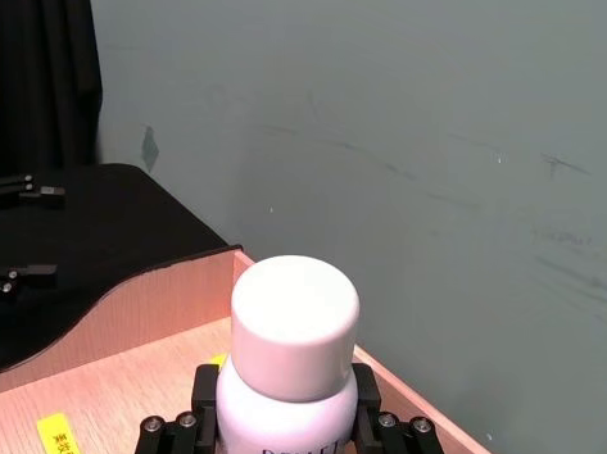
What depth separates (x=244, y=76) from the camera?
0.544 metres

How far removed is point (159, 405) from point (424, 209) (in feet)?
0.764

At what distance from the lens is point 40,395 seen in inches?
10.84

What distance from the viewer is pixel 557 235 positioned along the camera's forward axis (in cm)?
31.4

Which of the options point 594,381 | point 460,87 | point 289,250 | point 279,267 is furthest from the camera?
point 289,250

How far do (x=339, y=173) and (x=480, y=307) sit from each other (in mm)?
165

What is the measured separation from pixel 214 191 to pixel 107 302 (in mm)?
363

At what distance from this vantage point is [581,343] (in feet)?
1.035

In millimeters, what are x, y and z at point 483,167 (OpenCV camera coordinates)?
(118, -40, 344)

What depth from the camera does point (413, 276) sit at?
0.409m

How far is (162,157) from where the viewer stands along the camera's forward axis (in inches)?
29.99

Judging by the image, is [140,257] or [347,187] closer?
[347,187]

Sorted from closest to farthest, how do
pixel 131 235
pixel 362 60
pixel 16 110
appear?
pixel 362 60
pixel 131 235
pixel 16 110

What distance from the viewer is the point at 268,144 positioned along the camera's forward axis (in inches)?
20.90

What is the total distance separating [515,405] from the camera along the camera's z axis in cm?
35.9

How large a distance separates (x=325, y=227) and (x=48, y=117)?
0.671 m

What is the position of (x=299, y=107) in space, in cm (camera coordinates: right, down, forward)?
(-0.4, -11.4, 48.1)

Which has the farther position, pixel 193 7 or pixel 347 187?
pixel 193 7

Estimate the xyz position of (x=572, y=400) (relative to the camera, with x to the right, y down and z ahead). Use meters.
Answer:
(0.166, 0.108, 0.327)

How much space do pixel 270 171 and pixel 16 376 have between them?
1.073 feet

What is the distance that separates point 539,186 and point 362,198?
0.152 metres

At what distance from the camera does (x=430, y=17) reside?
35.2 centimetres

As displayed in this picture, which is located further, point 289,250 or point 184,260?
point 289,250
